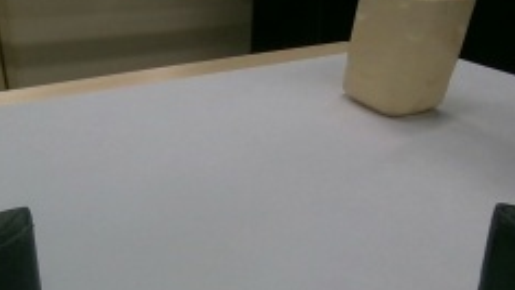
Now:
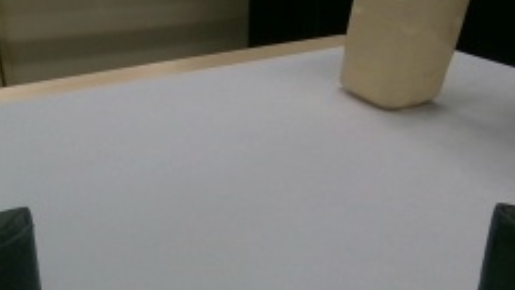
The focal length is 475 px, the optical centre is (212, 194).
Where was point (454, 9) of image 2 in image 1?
[458, 17]
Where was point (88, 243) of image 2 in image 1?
[90, 246]
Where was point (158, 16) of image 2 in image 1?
[161, 21]
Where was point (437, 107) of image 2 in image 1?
[440, 115]
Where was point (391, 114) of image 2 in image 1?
[394, 121]
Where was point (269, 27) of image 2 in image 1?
[272, 33]
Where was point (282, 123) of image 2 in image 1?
[285, 128]
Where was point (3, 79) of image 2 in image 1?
[6, 82]
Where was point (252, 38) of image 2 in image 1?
[254, 44]
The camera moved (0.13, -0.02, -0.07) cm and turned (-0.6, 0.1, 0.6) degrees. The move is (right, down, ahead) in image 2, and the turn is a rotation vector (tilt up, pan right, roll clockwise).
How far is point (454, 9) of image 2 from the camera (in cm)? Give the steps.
Same point in image 1: (458, 17)
Lens distortion: small
Corrected for the turn = (458, 17) rotated by (0.6, -0.1, -0.6) degrees = (456, 9)
Shift in x = 456 - 454 = 2 px, too small to triangulate
Depth: about 41.2 cm
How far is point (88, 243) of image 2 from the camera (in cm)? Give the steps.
Same point in image 1: (90, 246)
Lens distortion: small
Corrected for the turn = (90, 246) rotated by (0.6, -0.1, -0.6) degrees = (90, 242)
Shift in x = 90 - 88 = 2 px, too small to triangulate
Depth: about 26.0 cm
